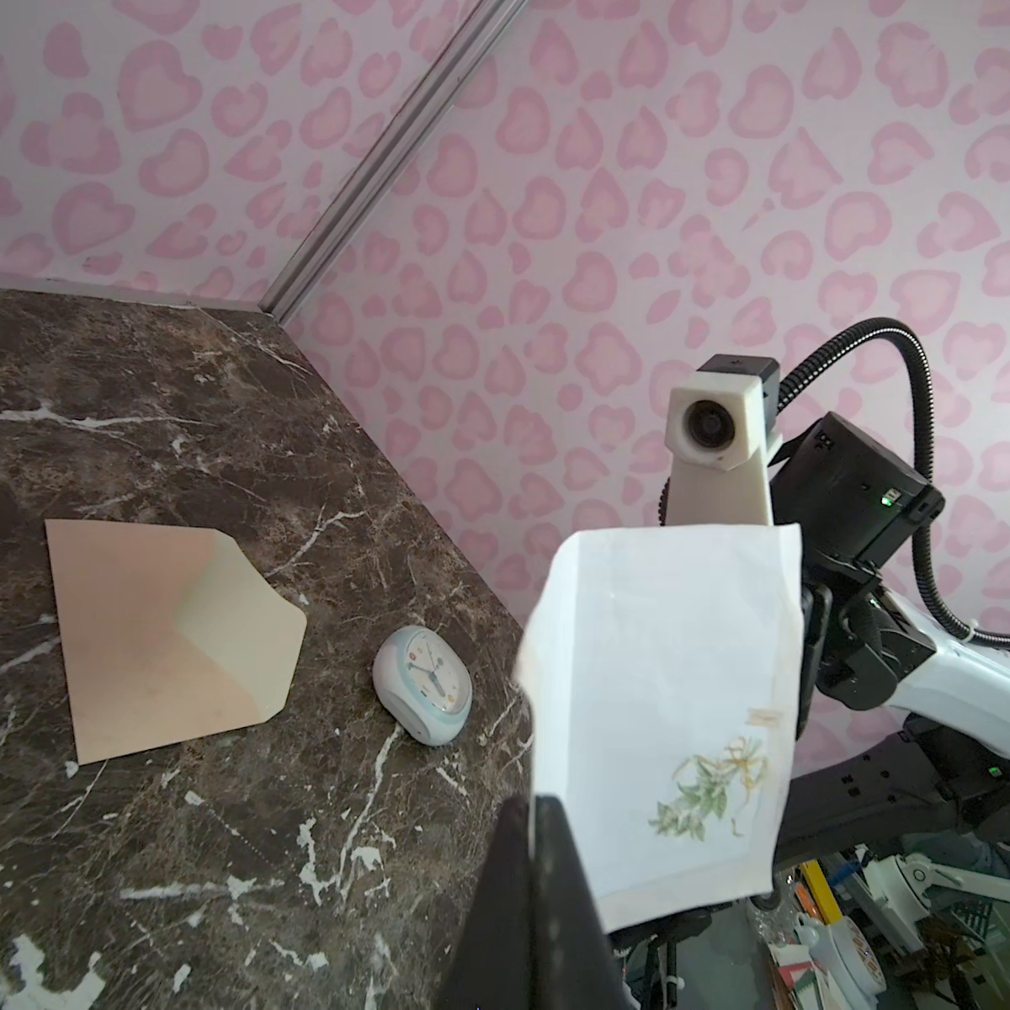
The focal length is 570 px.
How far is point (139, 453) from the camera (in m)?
0.477
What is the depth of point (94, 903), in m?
0.287
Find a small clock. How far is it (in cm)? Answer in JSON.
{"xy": [424, 688], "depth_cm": 51.6}
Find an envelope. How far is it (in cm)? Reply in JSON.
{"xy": [151, 645], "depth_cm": 37.7}
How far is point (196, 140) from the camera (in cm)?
54.0
